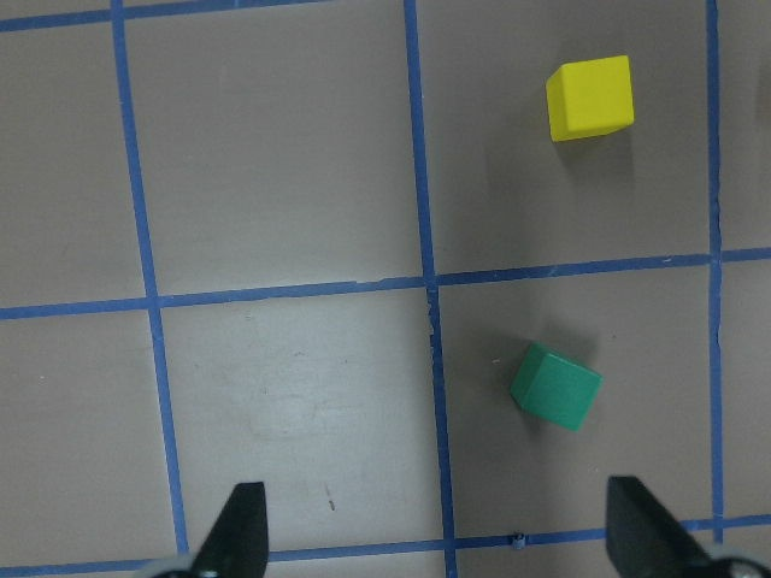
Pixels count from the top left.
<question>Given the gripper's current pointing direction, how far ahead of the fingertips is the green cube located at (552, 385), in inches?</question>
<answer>10.8 inches.</answer>
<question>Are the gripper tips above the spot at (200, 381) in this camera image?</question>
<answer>No.</answer>
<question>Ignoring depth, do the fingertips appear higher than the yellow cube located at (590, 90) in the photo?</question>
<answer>No.</answer>
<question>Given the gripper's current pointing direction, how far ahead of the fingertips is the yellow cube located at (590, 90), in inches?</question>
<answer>10.9 inches.</answer>
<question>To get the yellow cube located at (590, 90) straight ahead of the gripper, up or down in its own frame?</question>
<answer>Up.</answer>
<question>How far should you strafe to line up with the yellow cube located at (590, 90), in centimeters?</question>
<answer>13.6 centimeters to the right.</answer>
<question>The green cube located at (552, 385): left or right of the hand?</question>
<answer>Right.</answer>
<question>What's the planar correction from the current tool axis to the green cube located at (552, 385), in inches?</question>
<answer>4.5 inches to the right and 1.9 inches down.</answer>
